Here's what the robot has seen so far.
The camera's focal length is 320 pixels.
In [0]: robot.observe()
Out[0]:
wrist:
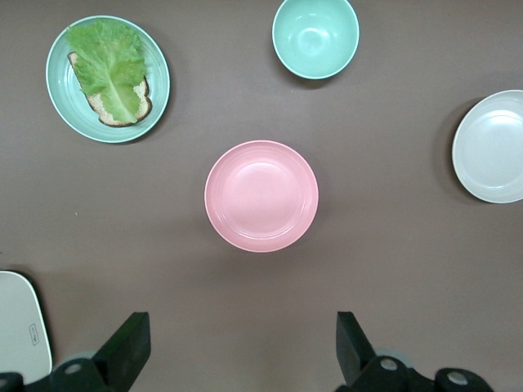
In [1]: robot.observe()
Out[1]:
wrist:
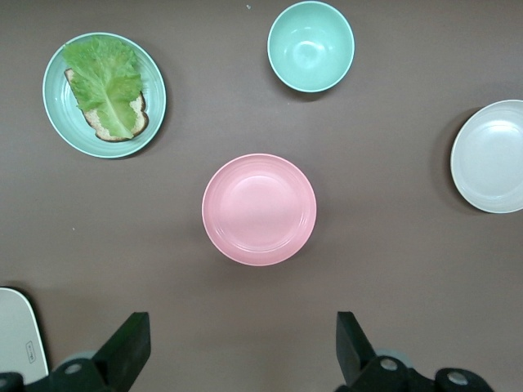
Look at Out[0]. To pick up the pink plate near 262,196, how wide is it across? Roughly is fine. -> 8 inches
